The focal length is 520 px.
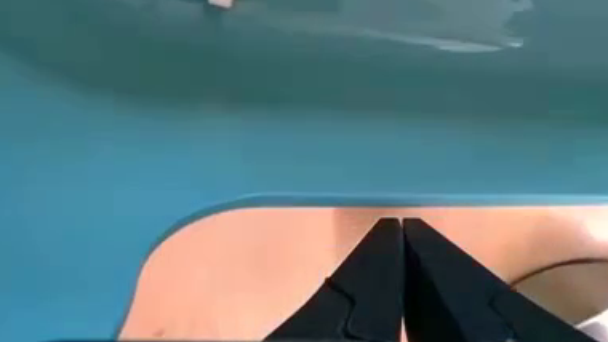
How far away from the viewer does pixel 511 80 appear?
0.592 ft

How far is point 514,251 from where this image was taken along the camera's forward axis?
9.06 inches

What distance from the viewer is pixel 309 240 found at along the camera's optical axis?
0.199 m

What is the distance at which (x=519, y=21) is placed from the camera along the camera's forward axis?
177mm

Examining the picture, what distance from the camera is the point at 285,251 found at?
0.198m

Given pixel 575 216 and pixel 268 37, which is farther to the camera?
pixel 575 216

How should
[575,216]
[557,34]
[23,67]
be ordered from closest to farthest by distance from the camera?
[23,67] < [557,34] < [575,216]

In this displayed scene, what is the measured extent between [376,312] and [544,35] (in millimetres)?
156

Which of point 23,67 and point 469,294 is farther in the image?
point 23,67

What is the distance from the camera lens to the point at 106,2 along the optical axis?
0.146 metres

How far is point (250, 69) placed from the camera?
157 millimetres

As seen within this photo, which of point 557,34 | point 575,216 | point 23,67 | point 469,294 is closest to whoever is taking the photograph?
point 469,294

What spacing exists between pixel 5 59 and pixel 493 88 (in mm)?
147

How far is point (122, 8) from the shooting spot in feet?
0.483

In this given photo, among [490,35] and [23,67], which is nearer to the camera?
[23,67]

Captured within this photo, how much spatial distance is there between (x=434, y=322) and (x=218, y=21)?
11.3 centimetres

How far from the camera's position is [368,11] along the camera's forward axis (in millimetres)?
164

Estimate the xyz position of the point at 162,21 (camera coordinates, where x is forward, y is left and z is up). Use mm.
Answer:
(151, 40, 43)

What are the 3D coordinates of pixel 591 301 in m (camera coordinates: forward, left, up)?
(0.225, -0.130, -0.059)

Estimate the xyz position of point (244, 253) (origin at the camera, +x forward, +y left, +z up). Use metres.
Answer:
(0.194, 0.021, -0.030)

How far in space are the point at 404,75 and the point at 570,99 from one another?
0.067 metres

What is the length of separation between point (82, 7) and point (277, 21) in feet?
0.178

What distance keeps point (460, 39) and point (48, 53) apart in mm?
127
